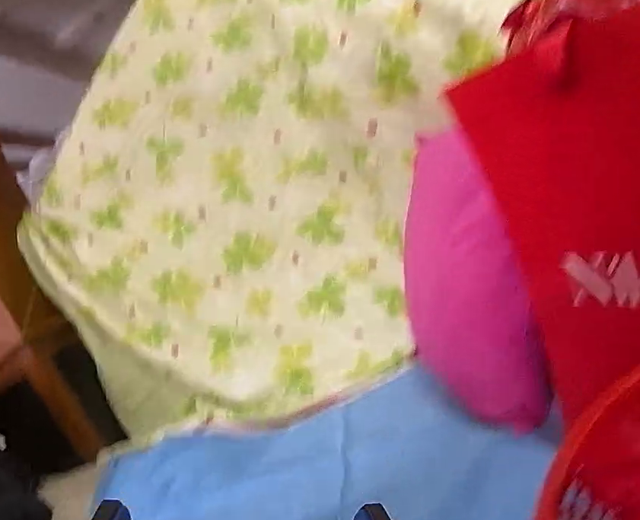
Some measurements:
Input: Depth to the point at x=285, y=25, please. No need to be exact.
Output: 36 inches
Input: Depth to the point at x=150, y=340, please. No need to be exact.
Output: 41 inches
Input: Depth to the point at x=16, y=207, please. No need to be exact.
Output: 50 inches
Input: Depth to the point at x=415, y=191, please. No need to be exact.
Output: 27 inches
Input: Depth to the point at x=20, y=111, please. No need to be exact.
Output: 121 inches
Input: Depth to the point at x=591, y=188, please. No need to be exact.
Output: 10 inches
